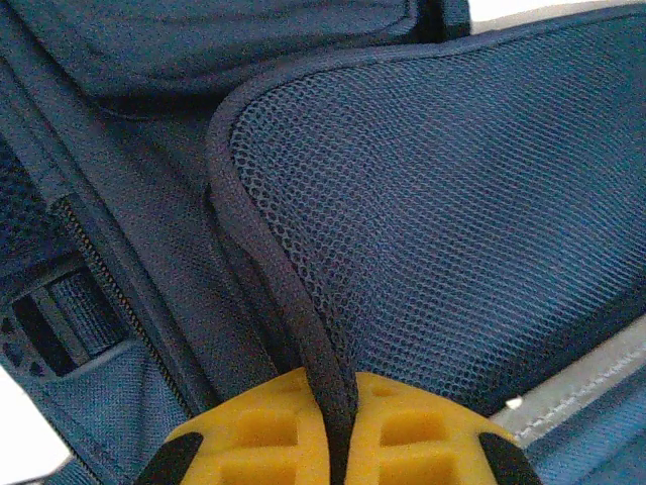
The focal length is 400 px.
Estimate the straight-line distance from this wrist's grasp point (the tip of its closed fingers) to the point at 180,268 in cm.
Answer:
5.0

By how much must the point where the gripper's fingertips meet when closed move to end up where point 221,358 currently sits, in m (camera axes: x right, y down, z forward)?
(-0.028, -0.004, 0.013)

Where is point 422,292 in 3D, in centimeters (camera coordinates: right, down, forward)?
(2.9, 1.4, 11.3)

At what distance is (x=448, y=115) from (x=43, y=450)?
20.6 cm

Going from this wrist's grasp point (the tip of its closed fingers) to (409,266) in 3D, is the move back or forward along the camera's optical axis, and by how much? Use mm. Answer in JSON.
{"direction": "forward", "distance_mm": 20}

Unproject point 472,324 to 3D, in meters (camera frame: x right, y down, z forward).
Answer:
(0.044, 0.023, 0.116)

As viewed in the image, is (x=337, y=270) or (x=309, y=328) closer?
(x=309, y=328)

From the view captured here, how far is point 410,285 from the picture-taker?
0.370ft

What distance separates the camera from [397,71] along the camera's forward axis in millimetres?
122

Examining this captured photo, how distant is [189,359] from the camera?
0.105 metres

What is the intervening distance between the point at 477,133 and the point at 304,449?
0.365ft

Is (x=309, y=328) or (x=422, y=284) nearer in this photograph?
(x=309, y=328)

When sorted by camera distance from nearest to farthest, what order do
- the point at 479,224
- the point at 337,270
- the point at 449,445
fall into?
the point at 449,445 → the point at 337,270 → the point at 479,224

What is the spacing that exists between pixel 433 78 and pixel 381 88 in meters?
0.021

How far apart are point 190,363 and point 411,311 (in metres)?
0.061

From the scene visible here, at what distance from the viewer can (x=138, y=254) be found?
0.105 m

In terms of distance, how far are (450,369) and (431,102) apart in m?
0.081

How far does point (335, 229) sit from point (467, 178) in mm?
51

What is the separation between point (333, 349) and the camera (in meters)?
0.073

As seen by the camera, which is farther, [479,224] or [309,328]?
[479,224]

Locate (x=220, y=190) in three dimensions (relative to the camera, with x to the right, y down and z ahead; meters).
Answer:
(-0.021, -0.011, 0.082)

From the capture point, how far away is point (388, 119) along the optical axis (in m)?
0.119

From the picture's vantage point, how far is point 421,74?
12.5 cm

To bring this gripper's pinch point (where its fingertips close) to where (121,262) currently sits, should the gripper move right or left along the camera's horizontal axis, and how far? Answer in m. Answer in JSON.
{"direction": "left", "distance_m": 0.054}

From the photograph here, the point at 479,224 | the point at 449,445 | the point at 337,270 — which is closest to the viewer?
the point at 449,445

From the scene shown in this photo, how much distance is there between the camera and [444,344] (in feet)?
0.368

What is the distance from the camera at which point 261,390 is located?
0.256 feet
